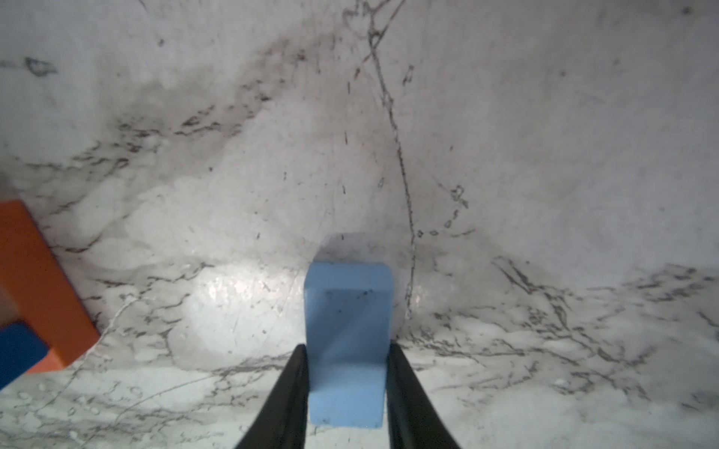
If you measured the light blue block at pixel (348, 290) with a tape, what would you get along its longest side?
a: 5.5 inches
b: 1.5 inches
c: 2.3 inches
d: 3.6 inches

c: 2.3 inches

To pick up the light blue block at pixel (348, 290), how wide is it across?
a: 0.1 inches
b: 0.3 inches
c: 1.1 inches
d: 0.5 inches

c: 1.1 inches

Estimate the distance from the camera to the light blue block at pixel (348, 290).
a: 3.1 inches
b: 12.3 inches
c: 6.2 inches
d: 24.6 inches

a: 3.1 inches

